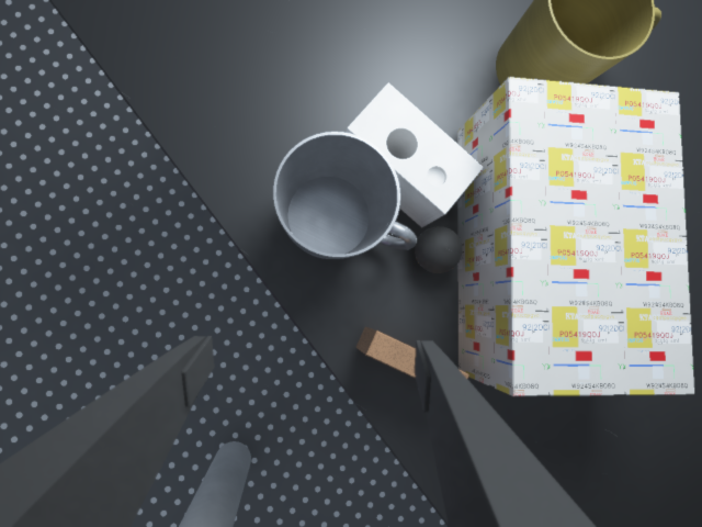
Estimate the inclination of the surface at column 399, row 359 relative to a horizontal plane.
~0 degrees
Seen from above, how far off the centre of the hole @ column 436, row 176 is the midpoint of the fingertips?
~16 centimetres
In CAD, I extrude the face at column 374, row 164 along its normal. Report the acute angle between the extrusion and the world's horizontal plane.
~4 degrees
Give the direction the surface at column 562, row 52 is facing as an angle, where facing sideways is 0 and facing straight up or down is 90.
~2 degrees
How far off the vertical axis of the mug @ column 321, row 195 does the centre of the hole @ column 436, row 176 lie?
~9 centimetres
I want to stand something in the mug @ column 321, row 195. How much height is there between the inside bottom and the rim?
~8 centimetres
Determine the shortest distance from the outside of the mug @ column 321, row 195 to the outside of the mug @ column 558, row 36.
~17 centimetres
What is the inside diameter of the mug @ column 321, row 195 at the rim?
~9 centimetres
